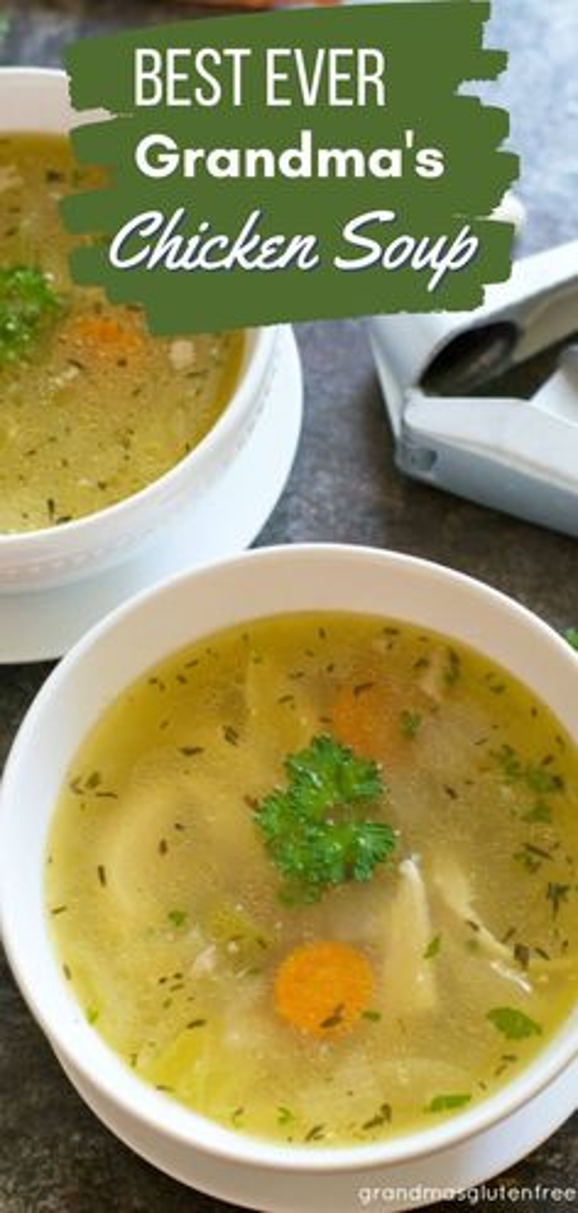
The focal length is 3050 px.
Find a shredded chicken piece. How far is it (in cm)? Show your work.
Position in the image: (410, 944)
Edge pixels: (410, 858), (410, 1013)
Size in the image = 1013 - 858 = 155 px
Real size: about 3.4 cm
Depth = focal length * real size / size in the image = 3050 * 3.4 / 155 = 66.9 cm
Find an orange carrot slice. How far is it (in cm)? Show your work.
Position in the image: (324, 988)
Edge pixels: (282, 1015), (366, 959)
Size in the image = sqrt((366 - 282)^2 + (1015 - 959)^2) = 101 px
Real size: about 2.2 cm
Depth = focal length * real size / size in the image = 3050 * 2.2 / 101 = 66.4 cm
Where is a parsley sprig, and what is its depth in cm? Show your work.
Position in the image: (324, 822)
Edge pixels: (312, 900), (334, 738)
Size in the image = sqrt((334 - 312)^2 + (900 - 738)^2) = 163 px
Real size: about 3.7 cm
Depth = focal length * real size / size in the image = 3050 * 3.7 / 163 = 69.2 cm
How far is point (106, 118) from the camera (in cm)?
77.5
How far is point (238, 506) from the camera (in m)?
0.764
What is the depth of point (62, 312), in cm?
77.2
